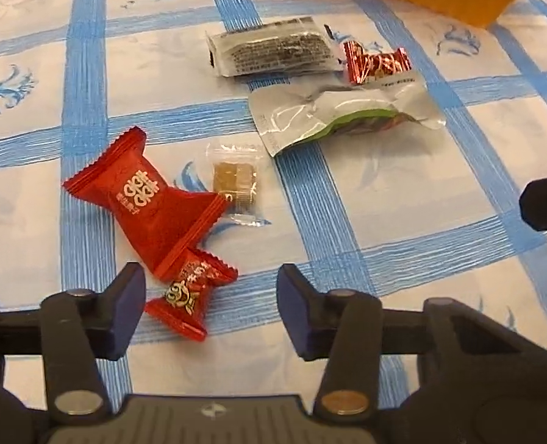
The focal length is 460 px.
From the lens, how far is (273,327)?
20.3 cm

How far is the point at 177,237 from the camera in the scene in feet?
0.679

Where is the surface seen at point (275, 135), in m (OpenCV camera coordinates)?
(0.002, -0.049, 0.255)

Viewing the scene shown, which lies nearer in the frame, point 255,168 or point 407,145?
point 255,168

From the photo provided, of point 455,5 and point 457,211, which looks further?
point 455,5

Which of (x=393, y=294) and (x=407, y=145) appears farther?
(x=407, y=145)

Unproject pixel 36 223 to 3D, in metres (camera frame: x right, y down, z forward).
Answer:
(-0.122, 0.003, 0.215)

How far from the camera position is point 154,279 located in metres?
0.208

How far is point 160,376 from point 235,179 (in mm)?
104

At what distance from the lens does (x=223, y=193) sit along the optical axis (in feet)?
0.737

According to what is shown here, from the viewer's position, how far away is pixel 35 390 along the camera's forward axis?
17.1 centimetres

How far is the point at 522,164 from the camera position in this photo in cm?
27.5

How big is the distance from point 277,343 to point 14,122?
0.207 metres

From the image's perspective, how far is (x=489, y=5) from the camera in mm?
331

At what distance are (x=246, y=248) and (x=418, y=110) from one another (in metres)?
0.130

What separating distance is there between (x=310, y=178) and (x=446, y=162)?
9.0 cm

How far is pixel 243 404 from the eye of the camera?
6.4 centimetres
